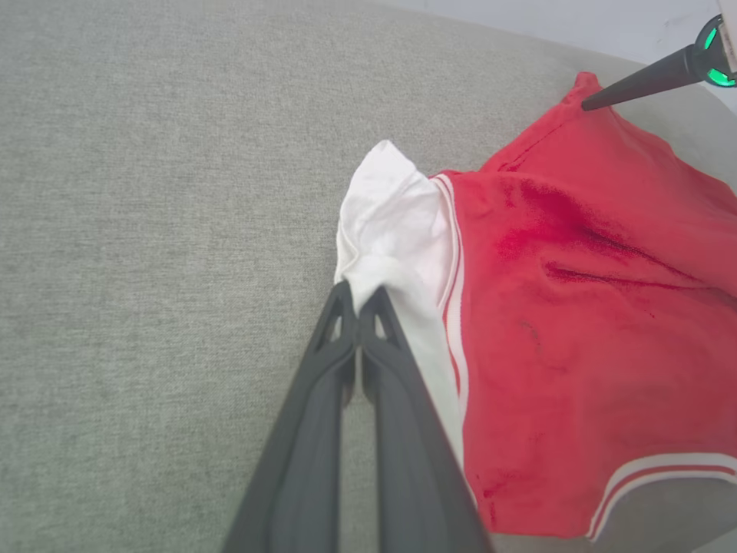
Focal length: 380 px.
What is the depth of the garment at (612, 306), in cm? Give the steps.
Real size ≈ 24.5 cm
Edges: (512, 142), (719, 480)
Apparent size = √((719 − 512)² + (480 − 142)²) = 396 px
Distance = focal length × real size / apparent size = 380 × 24.5 / 396 = 23.5 cm
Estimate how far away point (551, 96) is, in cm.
34.2
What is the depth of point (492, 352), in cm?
19.5
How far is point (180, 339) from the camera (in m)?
0.16
